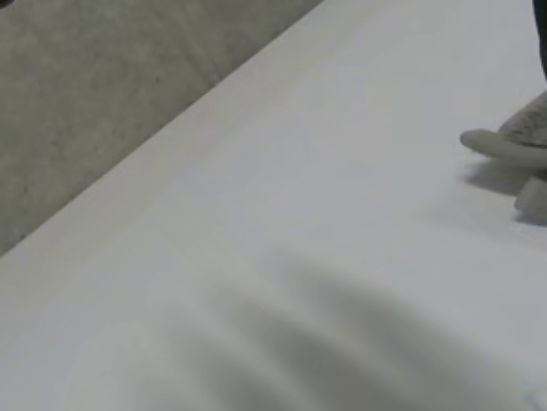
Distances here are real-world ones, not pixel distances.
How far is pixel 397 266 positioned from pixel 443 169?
6.0cm

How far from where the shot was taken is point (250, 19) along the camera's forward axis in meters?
0.695

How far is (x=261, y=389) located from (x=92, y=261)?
24.9 cm

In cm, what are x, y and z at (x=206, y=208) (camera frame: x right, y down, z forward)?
(-4.0, 0.1, 43.5)

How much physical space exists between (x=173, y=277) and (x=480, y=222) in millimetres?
175

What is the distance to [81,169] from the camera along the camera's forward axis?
64.5 cm

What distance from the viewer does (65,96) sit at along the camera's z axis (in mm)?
628

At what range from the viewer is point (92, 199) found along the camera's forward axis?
61.0cm

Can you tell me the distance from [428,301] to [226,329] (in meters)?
0.097

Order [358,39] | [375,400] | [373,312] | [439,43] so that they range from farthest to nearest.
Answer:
[358,39]
[439,43]
[373,312]
[375,400]

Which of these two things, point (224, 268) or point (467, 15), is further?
point (467, 15)

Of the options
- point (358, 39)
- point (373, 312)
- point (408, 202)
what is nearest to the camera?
point (373, 312)

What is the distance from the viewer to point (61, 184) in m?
0.639

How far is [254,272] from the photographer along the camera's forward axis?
1.092 ft

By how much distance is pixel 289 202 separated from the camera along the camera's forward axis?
0.374 meters

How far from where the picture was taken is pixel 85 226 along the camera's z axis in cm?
55.4

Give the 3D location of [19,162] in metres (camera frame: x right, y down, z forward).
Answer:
(-0.219, -0.037, 0.621)

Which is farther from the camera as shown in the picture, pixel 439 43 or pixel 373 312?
pixel 439 43

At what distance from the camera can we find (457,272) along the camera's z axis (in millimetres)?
247

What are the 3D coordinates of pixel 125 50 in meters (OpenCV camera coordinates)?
(-0.133, -0.140, 0.646)

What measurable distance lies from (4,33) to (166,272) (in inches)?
12.65

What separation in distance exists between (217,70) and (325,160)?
32.4 centimetres

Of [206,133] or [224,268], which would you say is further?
[206,133]
